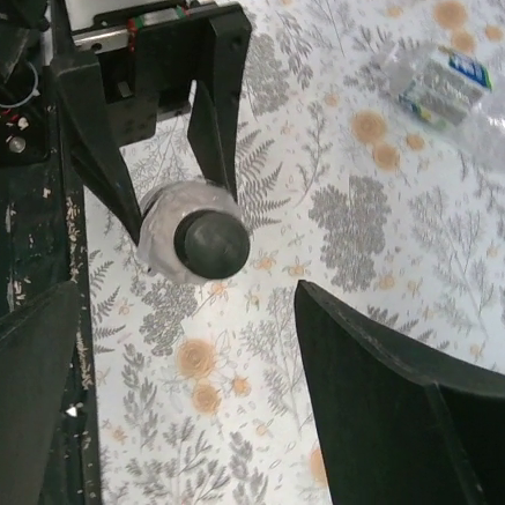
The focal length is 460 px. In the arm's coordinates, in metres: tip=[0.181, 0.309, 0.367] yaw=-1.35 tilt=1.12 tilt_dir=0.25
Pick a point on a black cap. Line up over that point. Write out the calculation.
Black cap: at (212, 239)
Where the gripper would land: (208, 329)
Gap right in the image ≈ 0.008 m
Gap up in the image ≈ 0.025 m
Image right, in the arm's axes = (cos(yaw), sin(yaw)) = (cos(-1.35), sin(-1.35)) = (0.219, -0.976)
Image up, in the arm's axes = (-sin(yaw), cos(yaw)) = (0.976, 0.219)
Move = gap right · image right + gap up · image up = 0.008 · (0.219, -0.976) + 0.025 · (0.976, 0.219) = (0.026, -0.002) m
Goal = tip + move = (0.181, 0.309) + (0.026, -0.002) = (0.207, 0.307) m
Distance to move = √(0.026² + (-0.002)²) = 0.026 m
Lined up before moving (within 0.02 m)? 0.026 ≥ 0.02, so no
